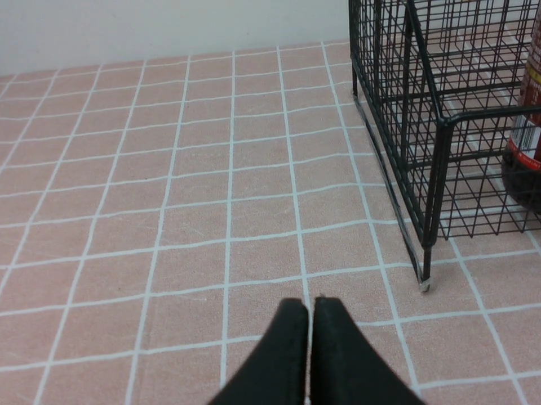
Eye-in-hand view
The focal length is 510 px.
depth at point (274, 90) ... 50.1 centimeters
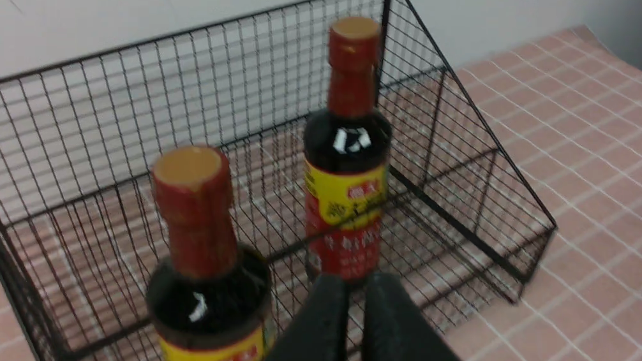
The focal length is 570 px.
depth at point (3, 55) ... 47.1 centimeters
